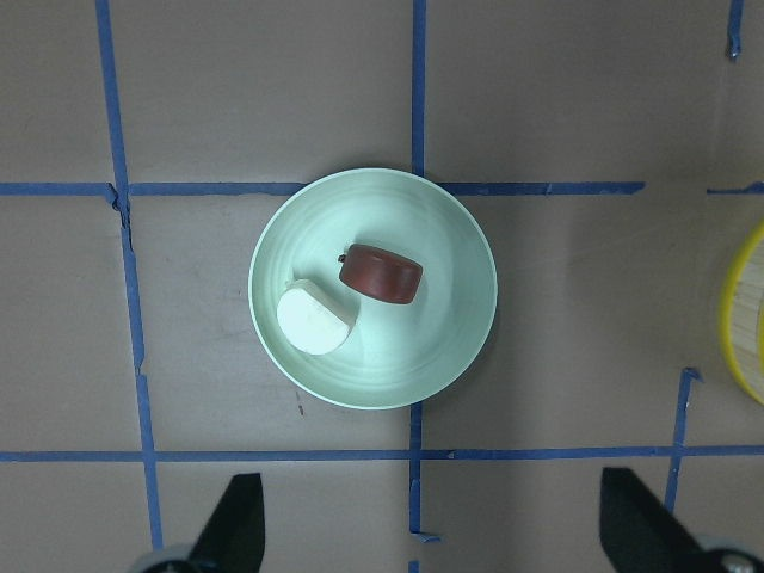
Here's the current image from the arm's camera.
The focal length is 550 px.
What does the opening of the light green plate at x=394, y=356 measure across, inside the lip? 19.3cm
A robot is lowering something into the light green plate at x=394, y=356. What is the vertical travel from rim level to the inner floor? 2.1cm
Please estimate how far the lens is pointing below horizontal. 77 deg
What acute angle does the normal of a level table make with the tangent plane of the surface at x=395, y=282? 76 deg
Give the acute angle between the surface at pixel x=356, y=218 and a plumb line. 87 deg
